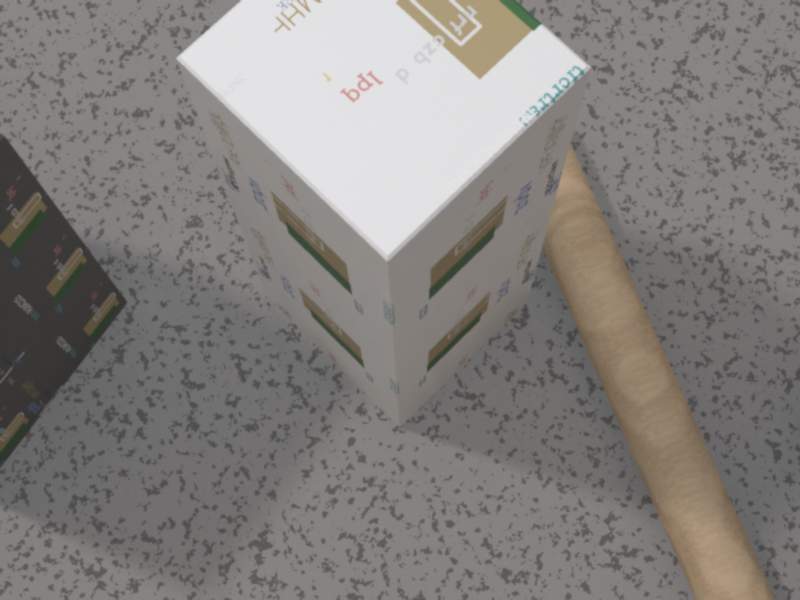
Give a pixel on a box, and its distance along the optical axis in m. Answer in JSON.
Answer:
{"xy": [389, 170], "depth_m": 0.321}

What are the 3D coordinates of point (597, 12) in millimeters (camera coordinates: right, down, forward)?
(76, -111, 555)

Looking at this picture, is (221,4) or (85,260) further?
(221,4)

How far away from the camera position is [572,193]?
0.51 metres

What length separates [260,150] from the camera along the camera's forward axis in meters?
0.33

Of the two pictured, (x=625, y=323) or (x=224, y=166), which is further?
(x=625, y=323)

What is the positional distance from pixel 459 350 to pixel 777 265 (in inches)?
5.06

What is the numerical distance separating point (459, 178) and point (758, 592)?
0.727ft

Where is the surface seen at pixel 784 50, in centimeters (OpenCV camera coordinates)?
(14.7, -9.6, 55.0)

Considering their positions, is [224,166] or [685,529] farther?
[685,529]

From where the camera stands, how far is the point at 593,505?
50.4cm

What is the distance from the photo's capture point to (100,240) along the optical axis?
53.3 centimetres

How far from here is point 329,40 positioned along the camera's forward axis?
330mm

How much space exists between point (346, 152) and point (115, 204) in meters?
0.23

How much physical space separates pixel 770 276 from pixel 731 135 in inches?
2.22

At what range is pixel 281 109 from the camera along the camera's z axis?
32.6 centimetres

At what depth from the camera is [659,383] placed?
1.608ft

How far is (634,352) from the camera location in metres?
0.49
